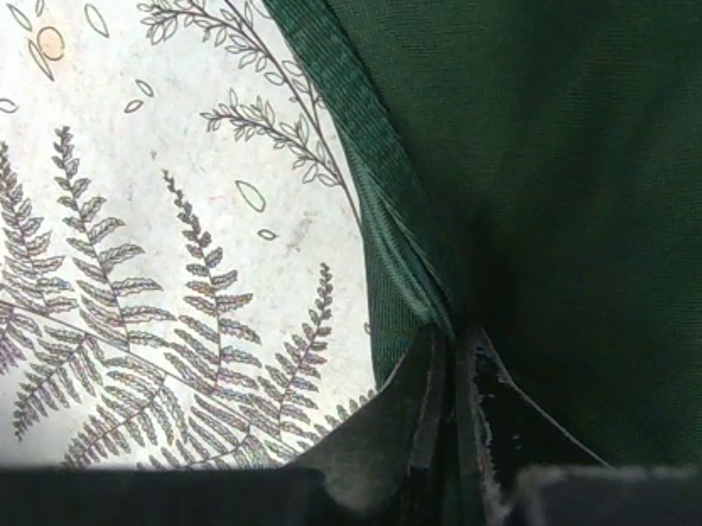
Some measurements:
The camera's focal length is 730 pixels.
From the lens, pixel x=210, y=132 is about 16.6 cm away.
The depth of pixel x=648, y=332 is 13.8 cm.
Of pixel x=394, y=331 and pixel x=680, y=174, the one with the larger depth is pixel x=394, y=331.
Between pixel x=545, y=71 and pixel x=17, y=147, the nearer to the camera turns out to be pixel x=545, y=71.
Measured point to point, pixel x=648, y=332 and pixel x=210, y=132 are 10.3 cm apart.
